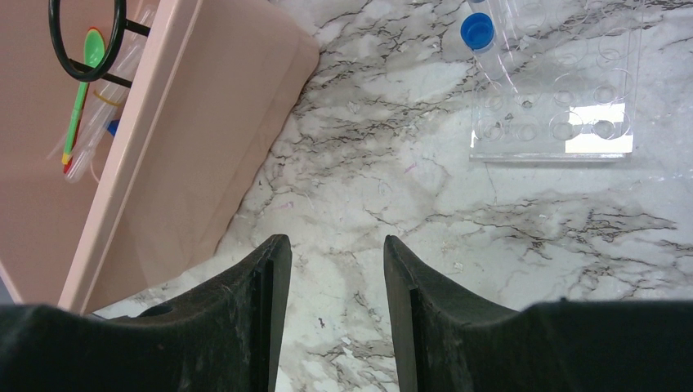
Tell me the sideways distance I'd have to cover to line up with the blue cap at 477,24. No need to be exact. Answer in a sentence.
Answer:
The side offset from the fingertips to the blue cap at 477,24 works out to 0.06 m to the right.
